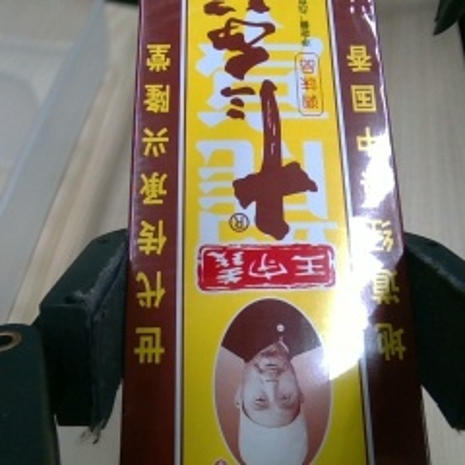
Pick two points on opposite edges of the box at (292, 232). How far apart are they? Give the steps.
Physical size ≈ 5.6 cm
Edges: (130, 232), (402, 232)
Apparent size = 402 - 130 = 272 px
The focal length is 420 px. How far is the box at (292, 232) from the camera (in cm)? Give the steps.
Distance from the camera = focal length * physical size / apparent size = 420 * 5.6 / 272 = 8.6 cm
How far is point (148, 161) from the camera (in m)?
0.090
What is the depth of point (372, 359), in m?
0.080
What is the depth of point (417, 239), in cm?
8.9
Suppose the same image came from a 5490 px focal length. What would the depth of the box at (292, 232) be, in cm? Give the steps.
Distance from the camera = focal length * physical size / apparent size = 5490 * 5.6 / 272 = 113.0 cm
